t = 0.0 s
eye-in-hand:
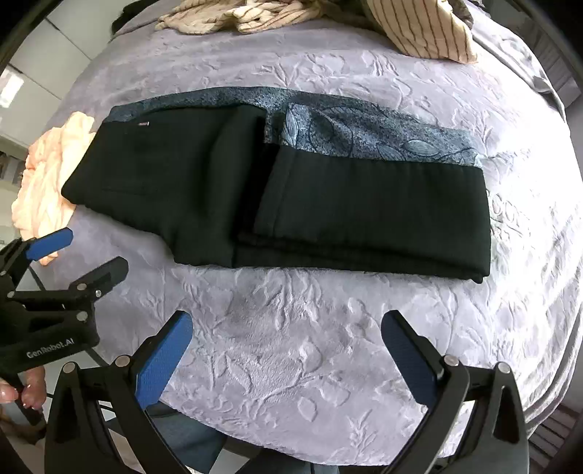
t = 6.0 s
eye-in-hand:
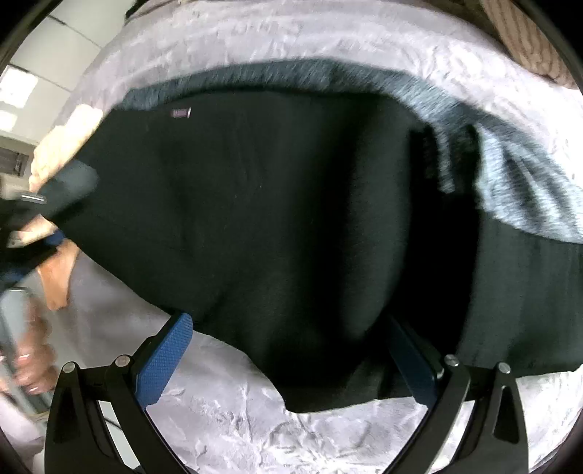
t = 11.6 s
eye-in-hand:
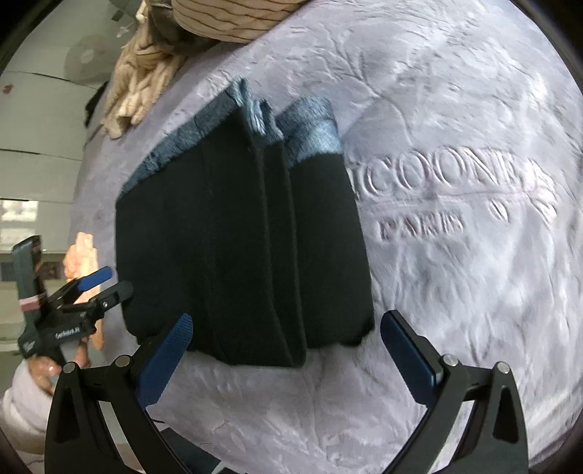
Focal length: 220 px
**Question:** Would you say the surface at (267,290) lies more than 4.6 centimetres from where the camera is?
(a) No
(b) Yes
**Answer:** b

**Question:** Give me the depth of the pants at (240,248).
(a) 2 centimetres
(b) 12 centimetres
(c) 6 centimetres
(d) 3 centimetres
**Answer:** b

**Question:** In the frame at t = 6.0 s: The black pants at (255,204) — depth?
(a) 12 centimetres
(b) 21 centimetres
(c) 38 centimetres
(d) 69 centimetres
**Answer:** a

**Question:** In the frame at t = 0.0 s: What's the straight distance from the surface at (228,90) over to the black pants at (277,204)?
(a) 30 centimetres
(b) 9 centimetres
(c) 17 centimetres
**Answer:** c

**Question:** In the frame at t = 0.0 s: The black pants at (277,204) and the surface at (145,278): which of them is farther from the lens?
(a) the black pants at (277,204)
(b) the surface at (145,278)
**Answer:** b

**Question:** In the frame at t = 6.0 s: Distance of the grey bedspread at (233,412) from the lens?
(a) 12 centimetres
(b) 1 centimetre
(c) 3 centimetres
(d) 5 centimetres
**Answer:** a

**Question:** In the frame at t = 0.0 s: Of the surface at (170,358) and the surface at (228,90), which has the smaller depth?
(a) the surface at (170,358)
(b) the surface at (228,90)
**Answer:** a

